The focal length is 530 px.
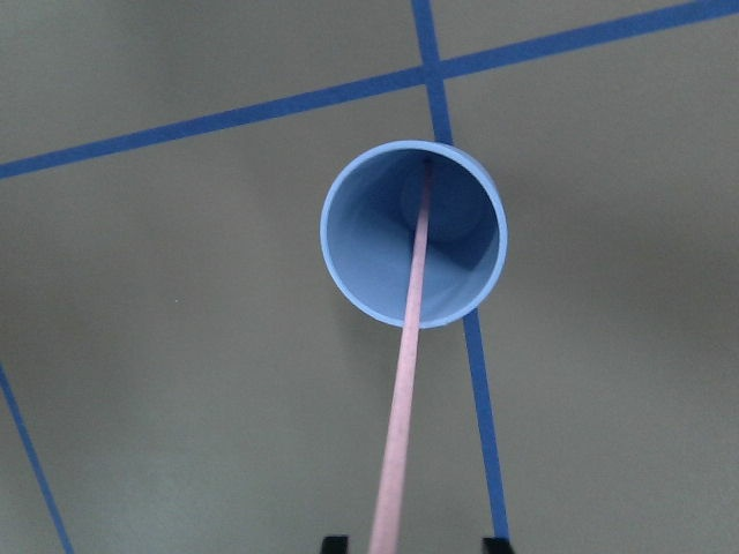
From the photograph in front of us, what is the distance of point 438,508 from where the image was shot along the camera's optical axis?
0.380 m

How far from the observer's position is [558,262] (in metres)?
0.311

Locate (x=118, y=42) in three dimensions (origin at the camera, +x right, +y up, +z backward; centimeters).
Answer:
(-16.1, 14.9, -34.0)

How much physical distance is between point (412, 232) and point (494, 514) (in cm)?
20.6

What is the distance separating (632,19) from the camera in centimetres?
26.9

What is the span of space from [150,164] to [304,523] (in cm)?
29.0

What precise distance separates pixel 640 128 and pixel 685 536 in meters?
0.258

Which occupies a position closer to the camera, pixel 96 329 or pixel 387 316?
pixel 387 316

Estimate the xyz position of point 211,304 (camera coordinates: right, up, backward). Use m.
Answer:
(-0.113, -0.020, -0.378)

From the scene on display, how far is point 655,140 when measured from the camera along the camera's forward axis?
0.922 ft

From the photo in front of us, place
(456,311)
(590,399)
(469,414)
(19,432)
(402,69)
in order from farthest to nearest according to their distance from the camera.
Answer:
(19,432), (469,414), (590,399), (402,69), (456,311)

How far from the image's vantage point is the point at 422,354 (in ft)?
1.148

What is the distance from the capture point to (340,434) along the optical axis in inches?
15.08

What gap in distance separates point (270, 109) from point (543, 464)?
11.29 inches

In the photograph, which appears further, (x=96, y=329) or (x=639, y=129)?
(x=96, y=329)

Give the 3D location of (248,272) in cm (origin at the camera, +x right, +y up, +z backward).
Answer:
(-8.3, 0.2, -36.4)

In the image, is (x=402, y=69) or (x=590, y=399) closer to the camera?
(x=402, y=69)

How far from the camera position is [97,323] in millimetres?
409

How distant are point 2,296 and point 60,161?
0.133 m

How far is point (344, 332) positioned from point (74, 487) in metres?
0.306

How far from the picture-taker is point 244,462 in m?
0.412

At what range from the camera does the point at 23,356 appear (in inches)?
17.29

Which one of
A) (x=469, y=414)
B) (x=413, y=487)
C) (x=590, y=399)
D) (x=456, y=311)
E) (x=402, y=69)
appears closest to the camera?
(x=456, y=311)
